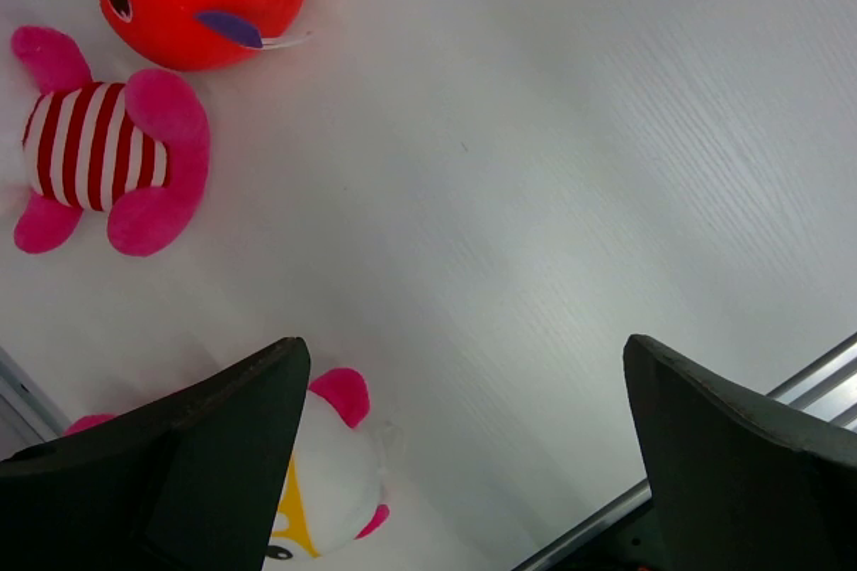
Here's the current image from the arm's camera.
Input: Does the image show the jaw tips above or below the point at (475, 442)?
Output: above
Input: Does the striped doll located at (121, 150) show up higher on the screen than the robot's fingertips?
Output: yes
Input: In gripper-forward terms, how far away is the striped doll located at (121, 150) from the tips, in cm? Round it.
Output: 18 centimeters
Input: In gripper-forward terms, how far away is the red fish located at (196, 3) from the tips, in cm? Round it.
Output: 20 centimeters
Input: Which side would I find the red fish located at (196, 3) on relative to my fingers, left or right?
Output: left
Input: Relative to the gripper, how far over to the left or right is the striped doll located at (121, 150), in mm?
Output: left 199 millimeters
